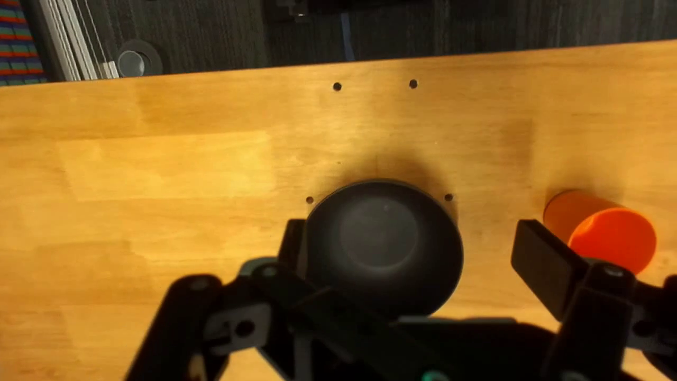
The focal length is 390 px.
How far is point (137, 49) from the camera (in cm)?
114.5
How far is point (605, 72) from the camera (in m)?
0.386
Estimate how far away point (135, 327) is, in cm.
54.9
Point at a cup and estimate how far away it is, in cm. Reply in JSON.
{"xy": [613, 238], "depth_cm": 39.9}
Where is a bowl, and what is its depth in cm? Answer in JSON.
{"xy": [378, 233], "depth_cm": 46.3}
